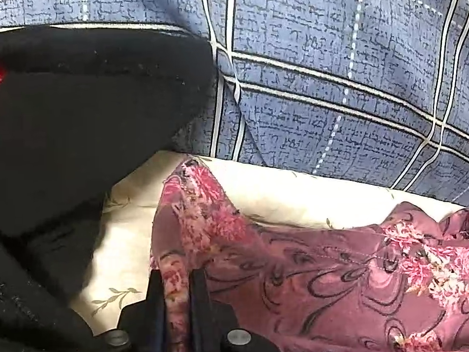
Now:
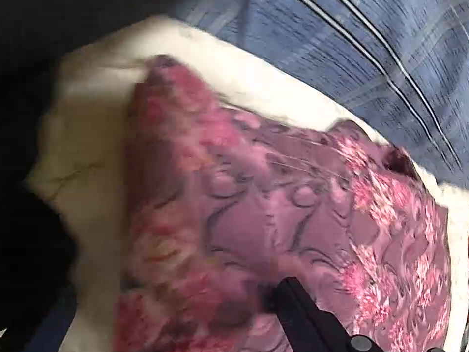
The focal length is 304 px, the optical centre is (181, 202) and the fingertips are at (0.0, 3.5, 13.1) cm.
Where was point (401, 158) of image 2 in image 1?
out of view
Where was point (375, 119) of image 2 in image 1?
[439, 189]
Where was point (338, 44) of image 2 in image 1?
[356, 127]
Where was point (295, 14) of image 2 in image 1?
[297, 115]
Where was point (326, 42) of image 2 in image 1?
[343, 130]
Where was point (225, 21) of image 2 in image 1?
[239, 145]
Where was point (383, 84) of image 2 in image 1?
[425, 148]
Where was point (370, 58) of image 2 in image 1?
[398, 127]
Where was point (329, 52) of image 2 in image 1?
[351, 140]
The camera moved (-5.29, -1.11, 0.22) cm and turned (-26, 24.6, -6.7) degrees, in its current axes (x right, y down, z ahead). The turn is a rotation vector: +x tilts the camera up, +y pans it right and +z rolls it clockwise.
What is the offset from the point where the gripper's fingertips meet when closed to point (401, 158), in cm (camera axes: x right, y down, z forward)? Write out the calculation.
Same point in image 1: out of view, so can't triangulate
Depth: about 20.0 cm
Right of the camera: about 18.2 cm
Down from the camera: about -3.6 cm
Offset = (right, down, depth) - fingertips = (18.2, -3.6, 20.0) - (0.0, 3.5, 13.1) = (18.2, -7.1, 6.9) cm
Between the fingers? no
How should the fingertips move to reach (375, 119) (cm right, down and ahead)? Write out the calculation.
Same point in image 1: (439, 189)
Lens distortion: too large to triangulate
Depth: about 22.1 cm
Right of the camera: about 17.2 cm
Down from the camera: about -7.4 cm
Offset = (right, down, depth) - fingertips = (17.2, -7.4, 22.1) - (0.0, 3.5, 13.1) = (17.2, -10.9, 9.0) cm
Between the fingers? no
